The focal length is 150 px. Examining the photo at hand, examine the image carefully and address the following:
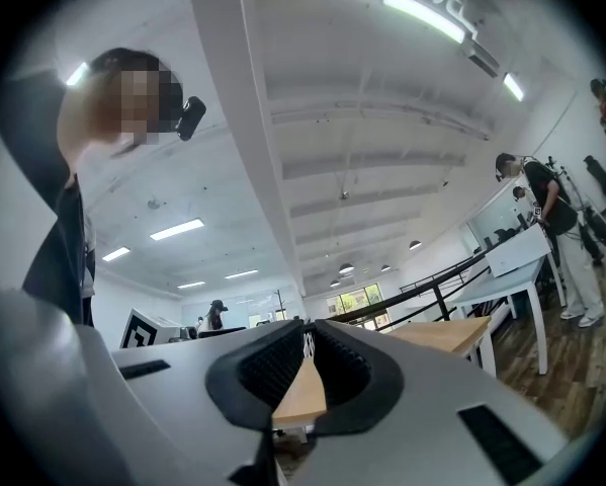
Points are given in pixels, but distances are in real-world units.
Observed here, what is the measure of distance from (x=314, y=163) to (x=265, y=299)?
5525mm

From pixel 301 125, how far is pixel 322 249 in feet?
16.634

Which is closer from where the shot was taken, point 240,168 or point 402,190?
point 240,168

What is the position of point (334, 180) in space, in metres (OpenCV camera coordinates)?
(0.765, -1.537, 3.581)

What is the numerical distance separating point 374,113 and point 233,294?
24.292ft

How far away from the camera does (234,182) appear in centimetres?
291.9

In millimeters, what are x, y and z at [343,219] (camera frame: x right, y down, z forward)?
(1410, -835, 5210)

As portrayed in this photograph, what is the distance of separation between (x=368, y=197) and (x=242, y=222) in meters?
3.827

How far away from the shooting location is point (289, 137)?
2.319 metres

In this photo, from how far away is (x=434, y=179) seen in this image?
4.149 meters

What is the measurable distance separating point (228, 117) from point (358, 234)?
617.4 cm

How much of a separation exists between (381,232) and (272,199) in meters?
6.397

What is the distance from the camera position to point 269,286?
6595 millimetres

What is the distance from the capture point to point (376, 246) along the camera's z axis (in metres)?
7.433

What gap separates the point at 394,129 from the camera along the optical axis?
2.392 meters

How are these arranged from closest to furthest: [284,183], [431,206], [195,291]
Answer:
[284,183]
[431,206]
[195,291]

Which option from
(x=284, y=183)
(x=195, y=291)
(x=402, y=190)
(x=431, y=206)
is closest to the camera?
(x=284, y=183)

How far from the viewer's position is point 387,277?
8377 mm

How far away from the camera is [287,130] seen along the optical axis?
2.186m

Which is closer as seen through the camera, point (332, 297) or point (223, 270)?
point (223, 270)

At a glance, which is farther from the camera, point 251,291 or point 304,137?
point 251,291

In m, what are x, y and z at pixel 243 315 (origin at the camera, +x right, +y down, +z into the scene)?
(-2.492, 2.992, 5.791)

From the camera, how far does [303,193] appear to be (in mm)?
3772
